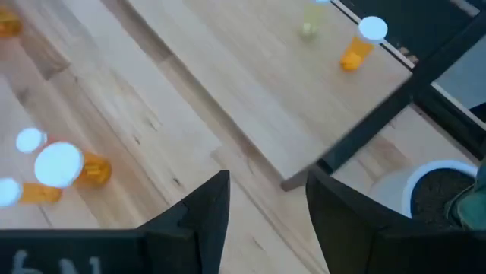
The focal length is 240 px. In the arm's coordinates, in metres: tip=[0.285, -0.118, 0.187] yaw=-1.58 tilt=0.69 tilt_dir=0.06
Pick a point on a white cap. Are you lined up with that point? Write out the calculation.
White cap: at (59, 160)
Where the gripper would land if lowered straight down: (263, 206)
Gap right in the picture ~ -0.204 m
Gap up in the picture ~ 0.038 m
Picture right, in the arm's axes = (cos(yaw), sin(yaw)) = (cos(-1.58), sin(-1.58)) = (-0.009, -1.000)
Picture up, in the arm's axes = (-sin(yaw), cos(yaw)) = (1.000, -0.009)
Move = gap right * picture right + gap up * picture up = -0.204 * (-0.009, -1.000) + 0.038 * (1.000, -0.009) = (0.040, 0.204) m
Target = tip + move = (0.285, -0.118) + (0.040, 0.204) = (0.325, 0.086) m
Length of the move = sqrt(0.040**2 + 0.204**2) = 0.208 m
Lined up (within 0.02 m)? 0.208 >= 0.02, so no
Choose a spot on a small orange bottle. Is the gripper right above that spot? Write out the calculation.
Small orange bottle: at (372, 27)
Where the gripper would land if lowered straight down: (263, 206)
Gap right in the picture ~ 0.105 m
Gap up in the picture ~ 0.157 m
Picture right, in the arm's axes = (cos(yaw), sin(yaw)) = (cos(-1.58), sin(-1.58)) = (-0.009, -1.000)
Picture up, in the arm's axes = (-sin(yaw), cos(yaw)) = (1.000, -0.009)
Move = gap right * picture right + gap up * picture up = 0.105 * (-0.009, -1.000) + 0.157 * (1.000, -0.009) = (0.156, -0.106) m
Target = tip + move = (0.285, -0.118) + (0.156, -0.106) = (0.441, -0.224) m
Length of the move = sqrt(0.156**2 + (-0.106)**2) = 0.189 m
Lined up (within 0.02 m)? 0.189 >= 0.02, so no
